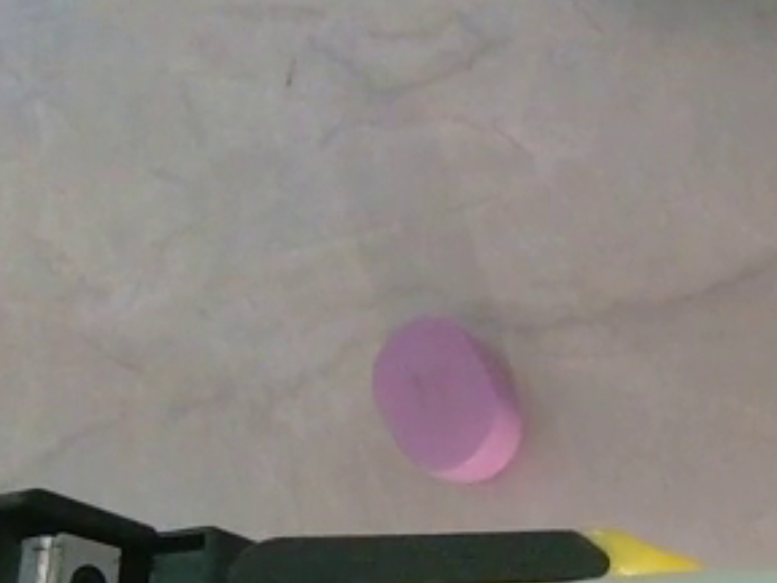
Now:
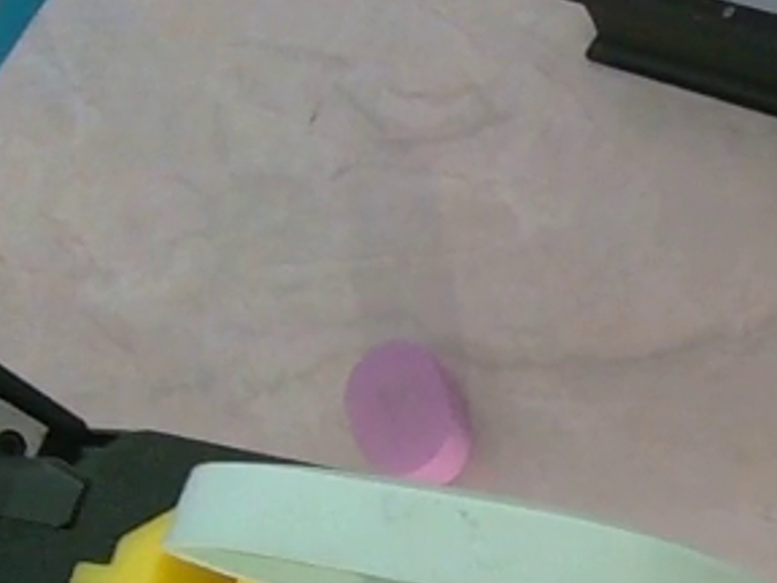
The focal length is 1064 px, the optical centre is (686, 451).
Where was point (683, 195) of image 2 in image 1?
[718, 99]
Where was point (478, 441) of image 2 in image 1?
[529, 417]
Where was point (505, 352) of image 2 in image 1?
[544, 311]
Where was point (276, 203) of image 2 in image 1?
[265, 183]
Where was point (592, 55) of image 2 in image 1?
out of view
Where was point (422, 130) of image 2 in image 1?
[410, 74]
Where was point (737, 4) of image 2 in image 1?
out of view
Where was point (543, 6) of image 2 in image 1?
out of view
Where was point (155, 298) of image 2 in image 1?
[154, 309]
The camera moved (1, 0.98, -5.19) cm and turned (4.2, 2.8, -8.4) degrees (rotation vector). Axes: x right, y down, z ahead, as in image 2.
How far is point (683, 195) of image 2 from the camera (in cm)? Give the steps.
In image 1: (718, 99)
Lens distortion: small
With the camera's turn undone = (718, 99) rotated by (-4.2, -2.8, 8.4) degrees = (710, 188)
Parallax in x = 710 - 683 = 27 px
Pixels from centre = 710 - 686 = 24 px
Depth = (focal length * move right - pixels from centre * move ahead) / parallax = (1064 * 1 - 24 * (-5.19)) / 27 = (1064 - (-124.56)) / 27 = 1188.56 / 27 = 44.0 cm
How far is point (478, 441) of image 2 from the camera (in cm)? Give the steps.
In image 1: (529, 417)
Lens distortion: small
With the camera's turn undone = (529, 417) rotated by (-4.2, -2.8, 8.4) degrees = (477, 468)
Parallax in y = 468 - 441 = 27 px
Pixels from centre = 468 - 451 = 17 px
Depth = (focal length * move down - pixels from centre * move ahead) / parallax = (1064 * 0.98 - 17 * (-5.19)) / 27 = (1042.72 - (-88.23)) / 27 = 1130.95 / 27 = 41.9 cm
